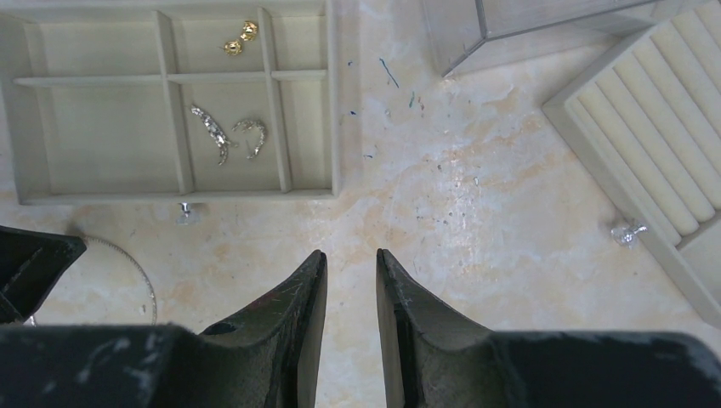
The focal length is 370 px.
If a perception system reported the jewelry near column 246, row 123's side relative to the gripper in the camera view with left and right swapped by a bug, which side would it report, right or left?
Right

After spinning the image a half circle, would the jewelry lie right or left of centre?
Right

